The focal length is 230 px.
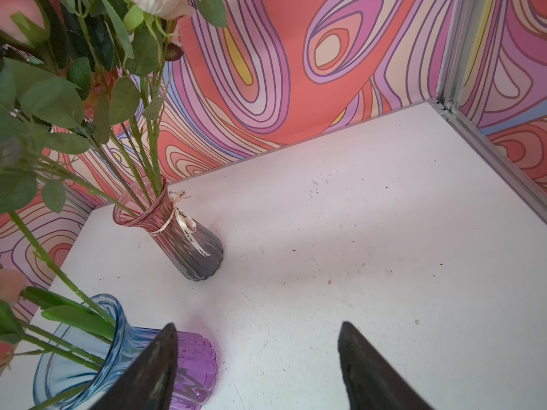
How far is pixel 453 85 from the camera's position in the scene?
58.1cm

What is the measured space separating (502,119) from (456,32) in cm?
19.3

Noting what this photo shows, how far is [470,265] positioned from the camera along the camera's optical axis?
36.2cm

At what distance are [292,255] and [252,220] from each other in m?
0.14

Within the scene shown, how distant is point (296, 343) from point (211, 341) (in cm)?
15.4

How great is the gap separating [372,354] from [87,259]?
32.75 inches

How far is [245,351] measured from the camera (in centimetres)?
37.8

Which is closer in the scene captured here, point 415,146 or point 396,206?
point 396,206

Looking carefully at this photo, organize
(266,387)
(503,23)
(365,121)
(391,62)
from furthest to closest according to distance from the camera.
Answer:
(365,121) > (391,62) > (503,23) > (266,387)

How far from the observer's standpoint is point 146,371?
6.6 cm

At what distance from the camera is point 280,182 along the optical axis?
1.919 ft

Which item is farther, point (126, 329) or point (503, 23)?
point (503, 23)

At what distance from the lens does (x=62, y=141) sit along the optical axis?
0.733 feet

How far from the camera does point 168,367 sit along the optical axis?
8.1 centimetres

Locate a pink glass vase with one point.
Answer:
(170, 234)

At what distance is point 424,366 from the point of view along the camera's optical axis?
0.31 metres

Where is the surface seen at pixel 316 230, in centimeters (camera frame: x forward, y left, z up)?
(47.3, -8.3, -4.8)

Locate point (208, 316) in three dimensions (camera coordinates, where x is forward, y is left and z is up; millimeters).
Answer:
(431, 126, -201)
